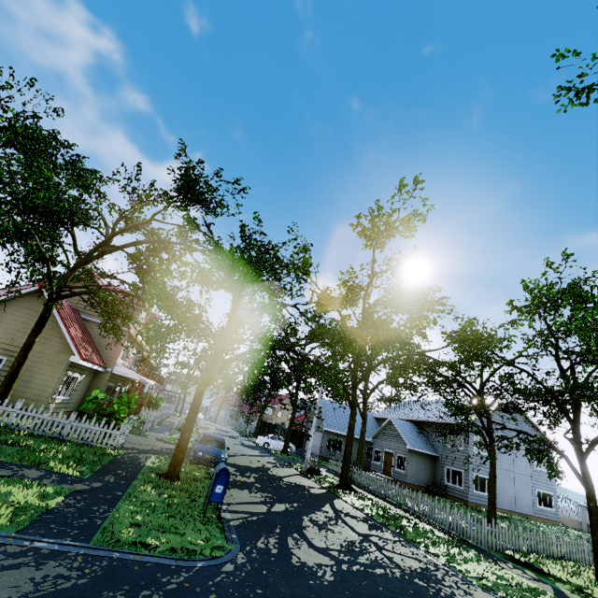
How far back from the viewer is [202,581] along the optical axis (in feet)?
17.4

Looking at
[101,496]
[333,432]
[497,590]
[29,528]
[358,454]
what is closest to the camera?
[29,528]

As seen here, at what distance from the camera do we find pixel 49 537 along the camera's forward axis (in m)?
5.45

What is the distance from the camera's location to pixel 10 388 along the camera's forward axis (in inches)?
514

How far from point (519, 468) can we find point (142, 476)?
31125mm

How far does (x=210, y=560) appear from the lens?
241 inches

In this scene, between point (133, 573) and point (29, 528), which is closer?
point (133, 573)

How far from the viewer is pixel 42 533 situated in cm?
552

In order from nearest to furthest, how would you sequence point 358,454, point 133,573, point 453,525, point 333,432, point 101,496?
1. point 133,573
2. point 101,496
3. point 453,525
4. point 358,454
5. point 333,432

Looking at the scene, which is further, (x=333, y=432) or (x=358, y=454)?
(x=333, y=432)

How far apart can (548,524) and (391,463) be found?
12.5 meters

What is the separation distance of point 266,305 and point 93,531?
9.87m

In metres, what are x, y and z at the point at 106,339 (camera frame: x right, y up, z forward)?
(-13.86, -2.92, 21.48)

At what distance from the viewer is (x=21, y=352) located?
44.2ft

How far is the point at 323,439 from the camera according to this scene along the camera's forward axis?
33656mm

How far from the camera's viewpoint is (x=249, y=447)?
30.7 m

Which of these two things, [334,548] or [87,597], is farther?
[334,548]

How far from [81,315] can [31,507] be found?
1832cm

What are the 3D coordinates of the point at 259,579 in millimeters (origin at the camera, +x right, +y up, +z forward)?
(-775, -5480, 5836)

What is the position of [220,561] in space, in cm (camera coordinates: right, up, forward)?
(-161, -541, 618)

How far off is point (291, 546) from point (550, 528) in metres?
27.8

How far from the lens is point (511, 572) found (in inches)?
394

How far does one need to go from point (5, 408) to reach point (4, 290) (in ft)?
41.9
